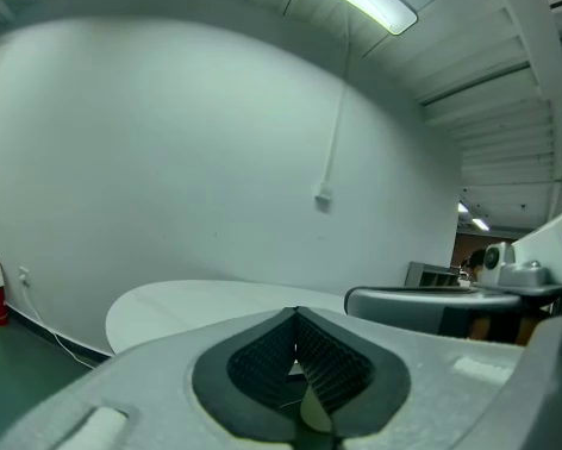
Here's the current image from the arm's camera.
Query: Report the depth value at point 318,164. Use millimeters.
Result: Close to 1006 millimeters.
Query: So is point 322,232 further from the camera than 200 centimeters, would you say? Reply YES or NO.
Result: NO
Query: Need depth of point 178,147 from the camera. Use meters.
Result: Roughly 0.787 meters.
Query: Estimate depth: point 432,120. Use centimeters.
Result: It's 121.7 centimeters away.
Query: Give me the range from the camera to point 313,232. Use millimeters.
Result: I'd estimate 1027 millimeters.
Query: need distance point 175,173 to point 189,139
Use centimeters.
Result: The distance is about 17.9 centimeters.
